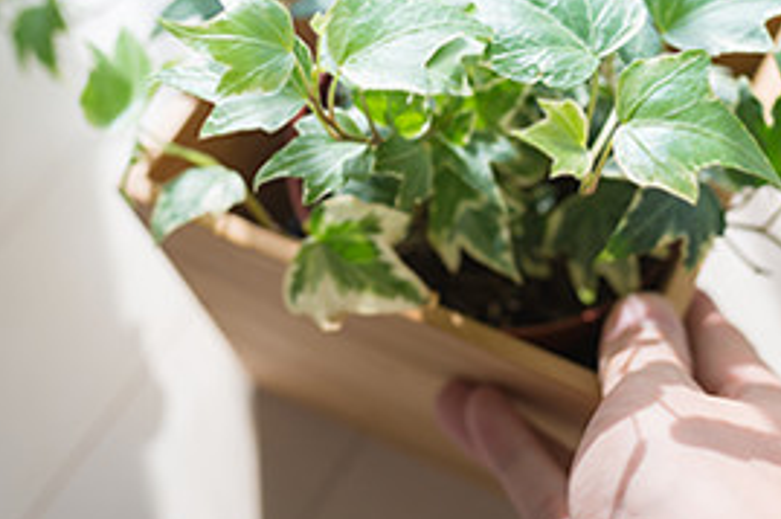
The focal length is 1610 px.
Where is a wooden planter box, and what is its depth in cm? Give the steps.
Position in the image: (367, 346)
Edge pixels: (198, 102), (489, 479)
Size in pixels = sqrt((489 - 198)^2 + (479 - 102)^2) = 476 px
Real size ≈ 15.7 cm
Distance from the camera = focal length * real size / size in pixels = 1610 * 15.7 / 476 = 53.1 cm
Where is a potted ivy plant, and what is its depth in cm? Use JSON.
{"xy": [521, 143], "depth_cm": 47.9}
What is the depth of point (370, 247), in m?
0.46
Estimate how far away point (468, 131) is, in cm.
45.2
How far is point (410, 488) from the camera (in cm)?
69.2
